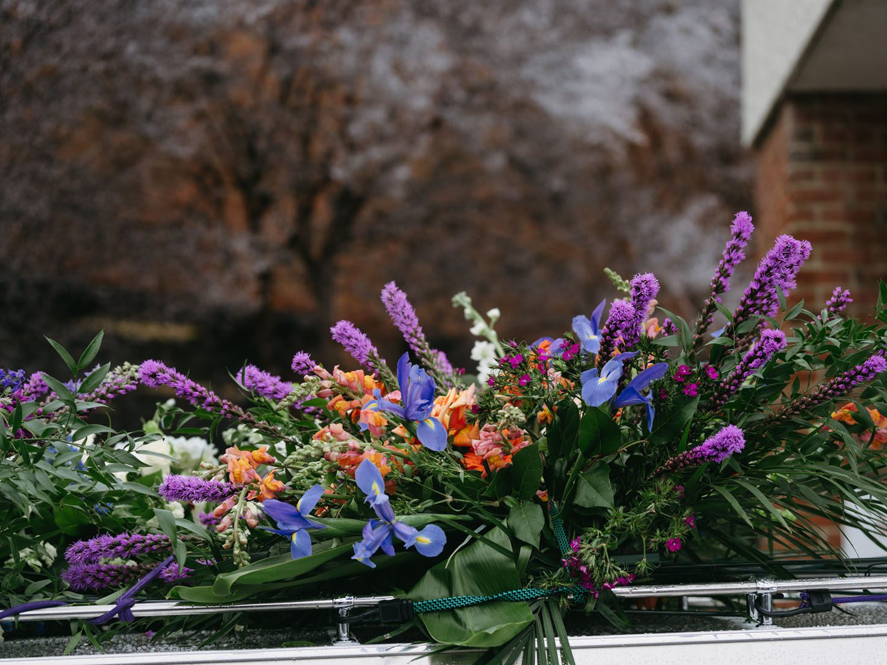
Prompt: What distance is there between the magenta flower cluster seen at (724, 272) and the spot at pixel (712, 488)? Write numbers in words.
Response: one foot

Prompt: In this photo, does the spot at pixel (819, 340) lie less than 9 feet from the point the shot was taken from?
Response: yes

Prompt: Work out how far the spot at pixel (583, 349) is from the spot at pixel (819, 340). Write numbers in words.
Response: one foot

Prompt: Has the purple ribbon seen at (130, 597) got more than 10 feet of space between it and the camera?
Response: no

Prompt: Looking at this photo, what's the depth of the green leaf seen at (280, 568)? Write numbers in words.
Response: five feet

